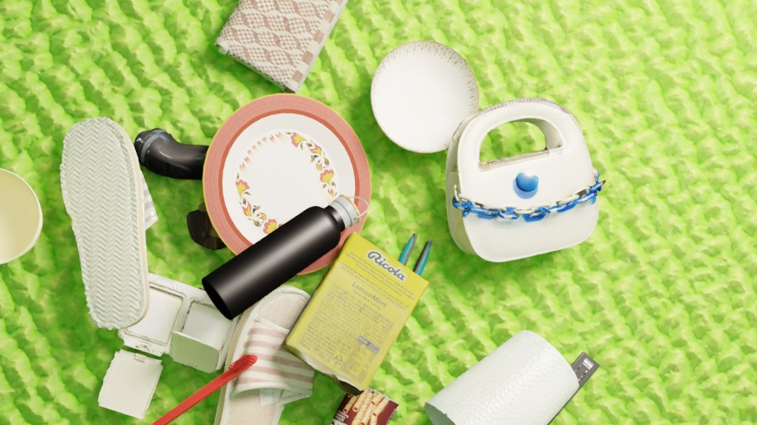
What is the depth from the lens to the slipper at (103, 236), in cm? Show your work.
Edge pixels: (86, 119), (134, 324)
Physical span across the line of sight ~ 26.4 cm
Span in the image = sqrt((134 - 86)**2 + (324 - 119)**2) = 211 px
Focal length ~ 790 px
Distance from the camera = focal length * physical span / span in the image = 790 * 26.4 / 211 = 98.8 cm
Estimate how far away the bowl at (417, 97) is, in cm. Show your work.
Edge pixels: (424, 41), (424, 153)
Physical span across the line of sight ~ 14.9 cm
Span in the image = 153 - 41 = 112 px
Distance from the camera = focal length * physical span / span in the image = 790 * 14.9 / 112 = 105.1 cm
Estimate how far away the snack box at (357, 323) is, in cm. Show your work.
Edge pixels: (414, 236), (331, 376)
Physical span across the line of sight ~ 20.7 cm
Span in the image = sqrt((414 - 331)**2 + (376 - 236)**2) = 163 px
Distance from the camera = focal length * physical span / span in the image = 790 * 20.7 / 163 = 100.3 cm
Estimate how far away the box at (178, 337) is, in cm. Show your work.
Edge pixels: (186, 284), (141, 418)
Physical span across the line of sight ~ 17.6 cm
Span in the image = sqrt((186 - 141)**2 + (418 - 284)**2) = 141 px
Distance from the camera = focal length * physical span / span in the image = 790 * 17.6 / 141 = 98.6 cm
